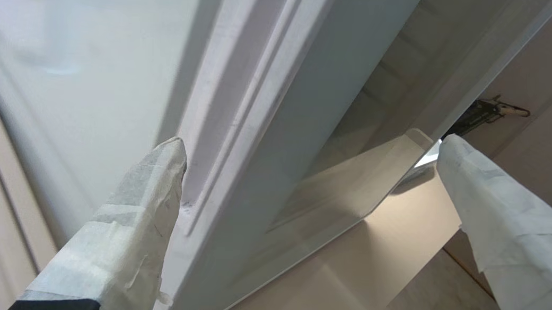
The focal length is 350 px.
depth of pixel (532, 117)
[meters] 1.608 m, roughly.
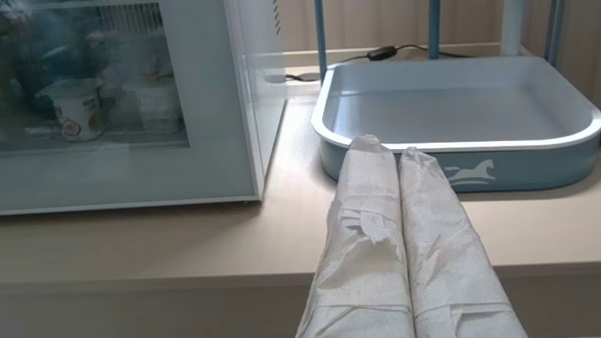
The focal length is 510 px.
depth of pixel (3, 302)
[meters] 0.508 m, roughly.
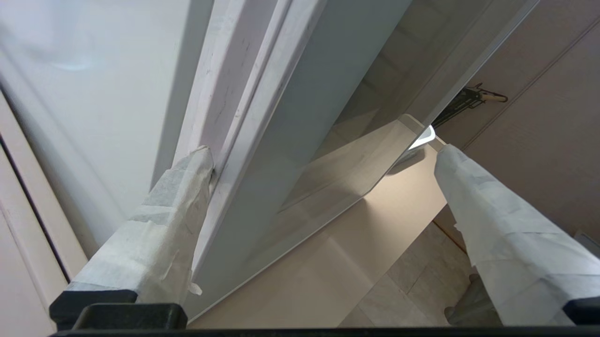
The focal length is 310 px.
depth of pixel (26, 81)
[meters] 0.248 m, roughly.
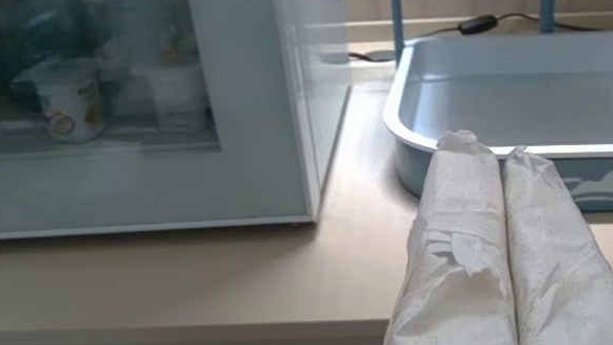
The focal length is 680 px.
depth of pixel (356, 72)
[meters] 0.903 m, roughly.
